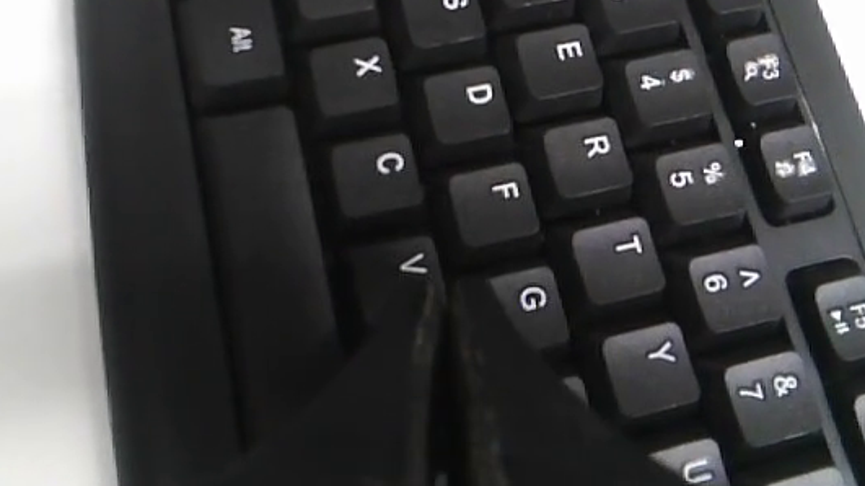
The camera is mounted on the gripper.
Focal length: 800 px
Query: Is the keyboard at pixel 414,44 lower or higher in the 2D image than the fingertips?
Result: Higher.
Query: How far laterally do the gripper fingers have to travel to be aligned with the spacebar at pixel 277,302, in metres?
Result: 0.027 m left.
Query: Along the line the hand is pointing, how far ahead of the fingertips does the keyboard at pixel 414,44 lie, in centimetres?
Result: 4.4 cm.
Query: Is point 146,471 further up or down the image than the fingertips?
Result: Down.
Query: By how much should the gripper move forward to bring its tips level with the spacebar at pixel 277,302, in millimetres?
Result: 16 mm.
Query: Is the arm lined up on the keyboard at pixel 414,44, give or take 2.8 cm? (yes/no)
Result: No.
